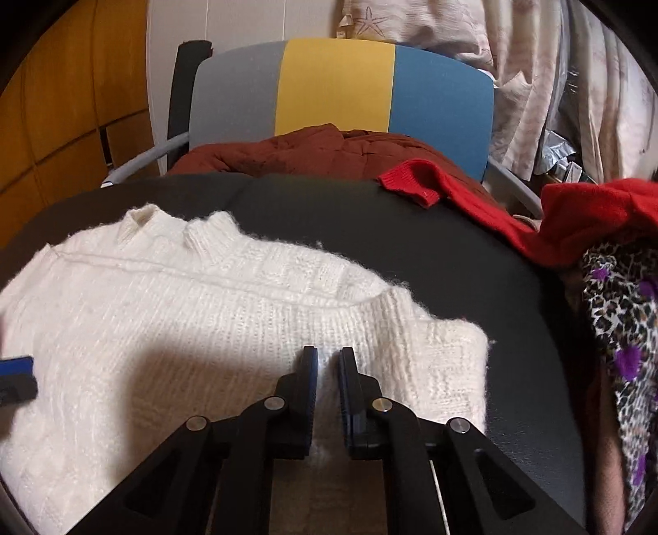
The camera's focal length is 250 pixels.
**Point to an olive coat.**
not in view

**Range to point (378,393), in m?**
0.088

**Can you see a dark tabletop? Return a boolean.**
true

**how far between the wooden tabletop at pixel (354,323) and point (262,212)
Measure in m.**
wooden tabletop not visible

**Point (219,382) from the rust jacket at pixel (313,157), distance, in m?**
0.488

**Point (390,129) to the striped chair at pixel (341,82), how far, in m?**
0.228

